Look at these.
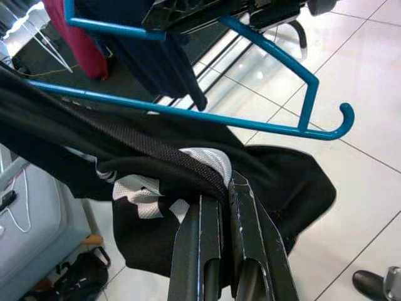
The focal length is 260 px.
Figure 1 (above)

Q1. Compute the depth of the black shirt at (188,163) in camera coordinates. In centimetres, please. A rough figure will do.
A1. Its depth is about 9 centimetres.

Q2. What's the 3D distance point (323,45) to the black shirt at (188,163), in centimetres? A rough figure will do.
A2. It's about 132 centimetres.

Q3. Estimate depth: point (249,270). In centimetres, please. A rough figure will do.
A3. About 6 centimetres from the camera.

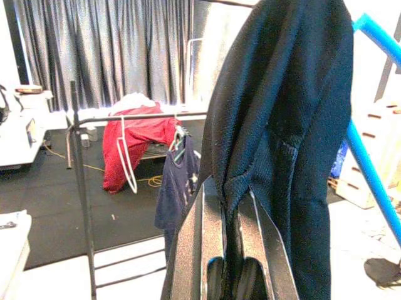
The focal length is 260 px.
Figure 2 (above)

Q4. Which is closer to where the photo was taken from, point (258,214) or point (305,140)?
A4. The closer one is point (258,214).

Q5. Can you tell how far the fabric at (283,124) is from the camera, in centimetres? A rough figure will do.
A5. Roughly 11 centimetres from the viewpoint.

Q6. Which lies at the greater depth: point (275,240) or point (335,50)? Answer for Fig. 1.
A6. That's point (335,50).

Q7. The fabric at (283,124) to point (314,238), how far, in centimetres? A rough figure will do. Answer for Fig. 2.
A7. My estimate is 5 centimetres.

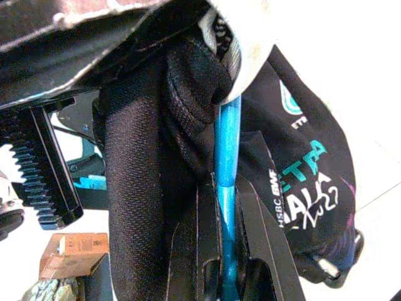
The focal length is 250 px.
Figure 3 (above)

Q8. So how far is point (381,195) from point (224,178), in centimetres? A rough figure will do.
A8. Just about 81 centimetres.

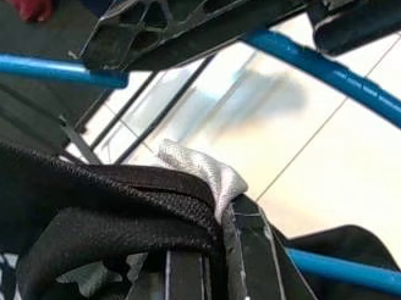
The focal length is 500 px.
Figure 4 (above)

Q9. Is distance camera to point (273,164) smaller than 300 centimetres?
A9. Yes.

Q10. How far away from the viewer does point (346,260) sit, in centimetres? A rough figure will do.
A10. It's 15 centimetres away.

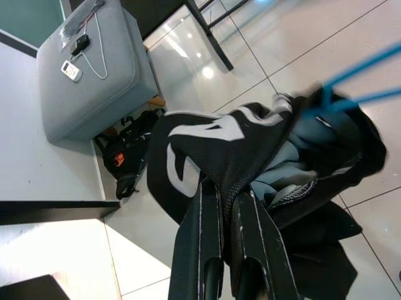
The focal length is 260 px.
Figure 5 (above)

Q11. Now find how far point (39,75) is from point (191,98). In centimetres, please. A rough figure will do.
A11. About 68 centimetres apart.

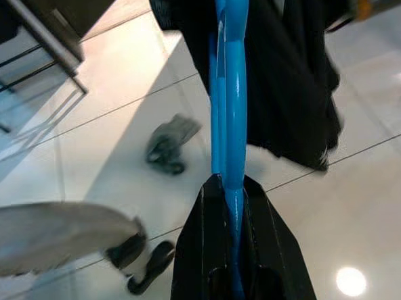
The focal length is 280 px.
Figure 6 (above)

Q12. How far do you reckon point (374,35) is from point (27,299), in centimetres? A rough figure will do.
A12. About 148 centimetres apart.

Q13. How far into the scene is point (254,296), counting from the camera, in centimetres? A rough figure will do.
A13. Its depth is about 7 centimetres.

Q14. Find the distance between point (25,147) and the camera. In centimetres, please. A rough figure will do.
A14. I'd estimate 114 centimetres.

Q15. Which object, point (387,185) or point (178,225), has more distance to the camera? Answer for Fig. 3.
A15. point (387,185)

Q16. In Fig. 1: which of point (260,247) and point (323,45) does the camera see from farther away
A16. It's point (323,45).

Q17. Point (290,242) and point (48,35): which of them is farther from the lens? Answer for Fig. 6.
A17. My answer is point (48,35).

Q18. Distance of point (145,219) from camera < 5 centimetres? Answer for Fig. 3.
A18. No.

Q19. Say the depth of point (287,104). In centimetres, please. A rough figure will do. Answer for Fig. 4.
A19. 113 centimetres from the camera.

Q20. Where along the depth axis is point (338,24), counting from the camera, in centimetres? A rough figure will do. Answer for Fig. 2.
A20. The camera is 11 centimetres from point (338,24).

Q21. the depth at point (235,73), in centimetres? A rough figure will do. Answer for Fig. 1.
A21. Looks like 129 centimetres.

